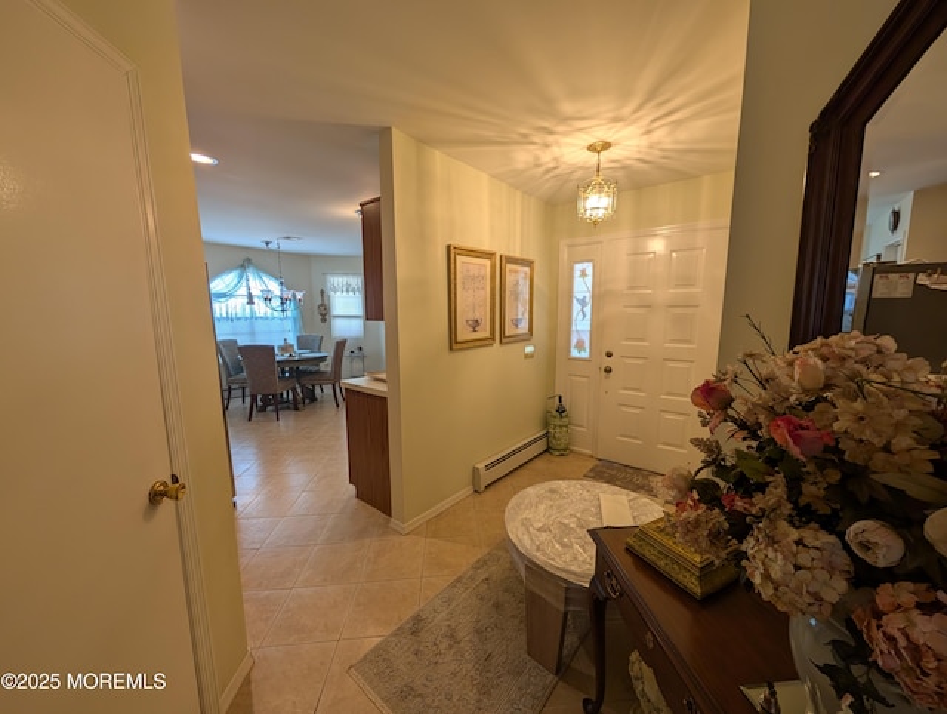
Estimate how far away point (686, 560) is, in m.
0.843
